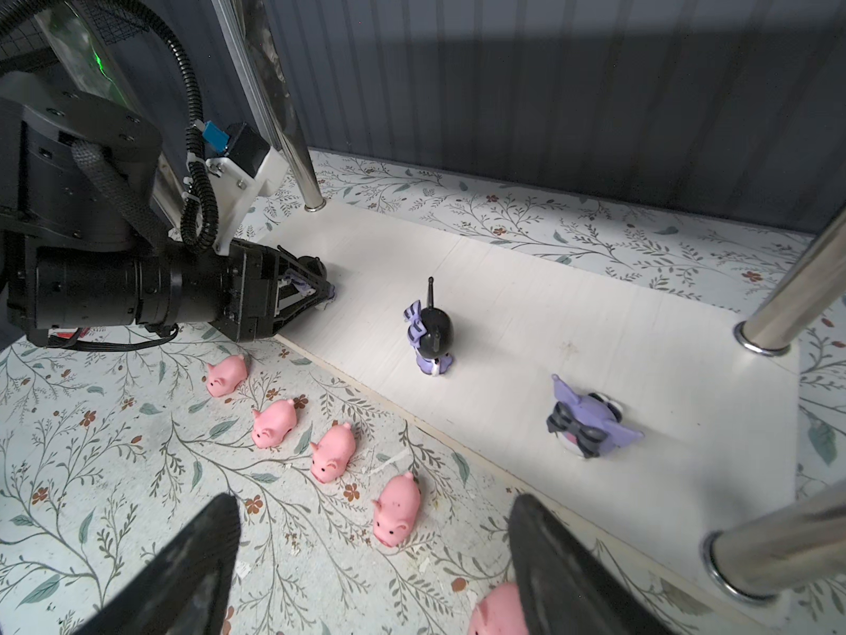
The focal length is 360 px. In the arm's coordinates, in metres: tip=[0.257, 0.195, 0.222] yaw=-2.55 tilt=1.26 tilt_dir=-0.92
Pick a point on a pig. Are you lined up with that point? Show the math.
Pig: pixel (335, 448)
Spot straight below the gripper: (423, 620)
Gap right in the picture: about -0.064 m
Gap up in the picture: about 0.108 m
Picture right, in the arm's axes = (cos(yaw), sin(yaw)) = (cos(-2.55), sin(-2.55)) = (-0.830, -0.558)
Picture up, in the arm's axes = (-sin(yaw), cos(yaw)) = (0.558, -0.830)
Move = gap right * picture right + gap up * picture up = -0.064 * (-0.830, -0.558) + 0.108 * (0.558, -0.830) = (0.113, -0.054) m
Target = tip + move = (0.257, 0.195) + (0.113, -0.054) = (0.370, 0.141) m
Length of the move = sqrt(0.113^2 + (-0.054)^2) = 0.125 m
Lined up (within 0.02 m)? 0.125 >= 0.02, so no
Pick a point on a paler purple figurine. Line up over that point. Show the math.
Paler purple figurine: pixel (430, 329)
Spot straight below the gripper: (423, 620)
Gap right in the picture: about 0.027 m
Gap up in the picture: about 0.137 m
Picture right, in the arm's axes = (cos(yaw), sin(yaw)) = (cos(-2.55), sin(-2.55)) = (-0.830, -0.558)
Picture up, in the arm's axes = (-sin(yaw), cos(yaw)) = (0.558, -0.830)
Move = gap right * picture right + gap up * picture up = 0.027 * (-0.830, -0.558) + 0.137 * (0.558, -0.830) = (0.054, -0.129) m
Target = tip + move = (0.257, 0.195) + (0.054, -0.129) = (0.311, 0.066) m
Length of the move = sqrt(0.054^2 + (-0.129)^2) = 0.140 m
Lined up to begin with (within 0.02 m)? 0.140 >= 0.02, so no
